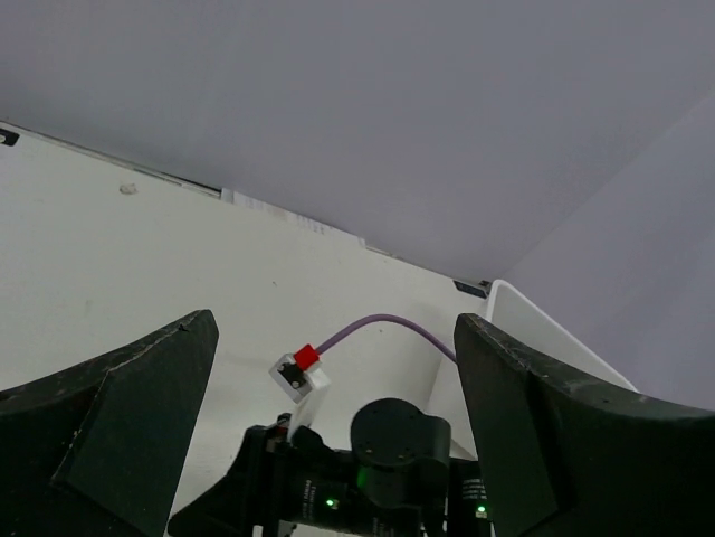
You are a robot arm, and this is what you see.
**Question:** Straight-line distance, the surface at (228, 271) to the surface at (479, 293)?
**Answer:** 65.1 cm

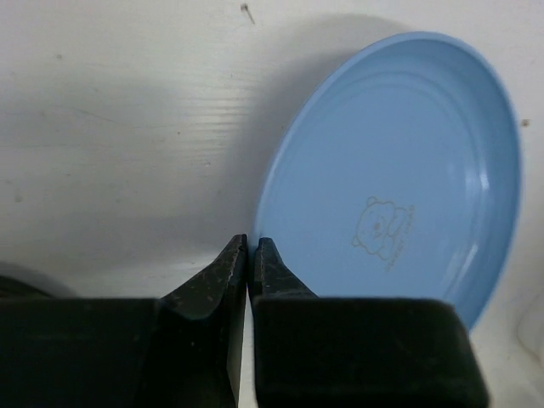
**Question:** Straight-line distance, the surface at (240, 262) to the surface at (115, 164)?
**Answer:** 9.4 cm

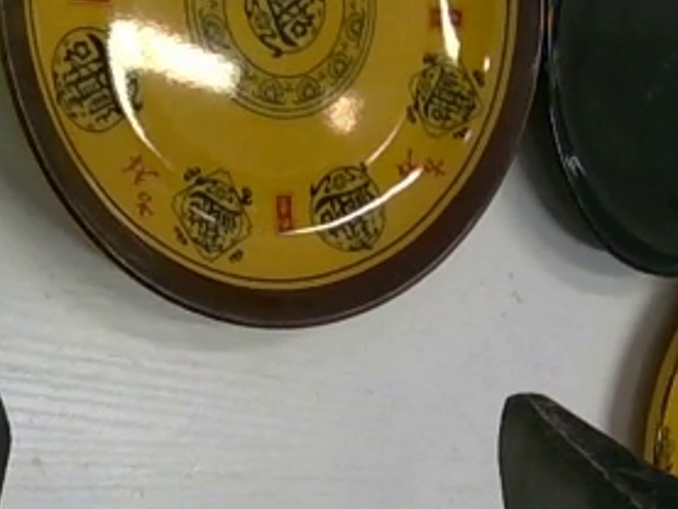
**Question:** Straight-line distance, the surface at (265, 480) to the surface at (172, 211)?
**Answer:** 8.2 cm

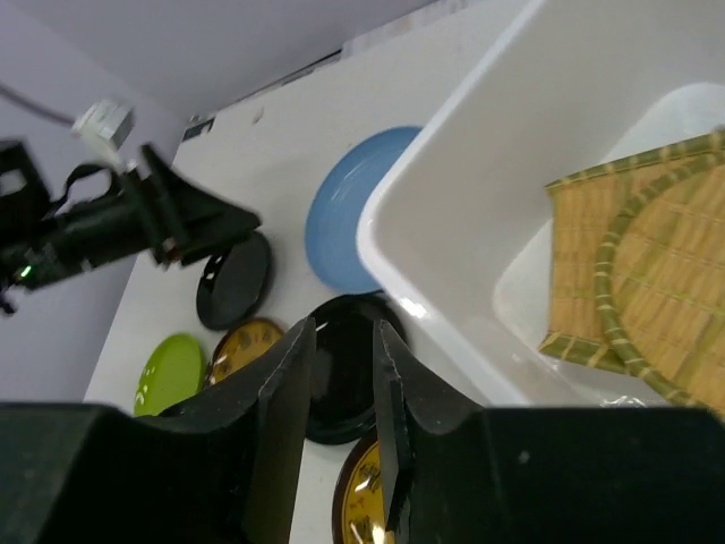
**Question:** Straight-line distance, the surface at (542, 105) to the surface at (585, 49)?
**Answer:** 4.2 cm

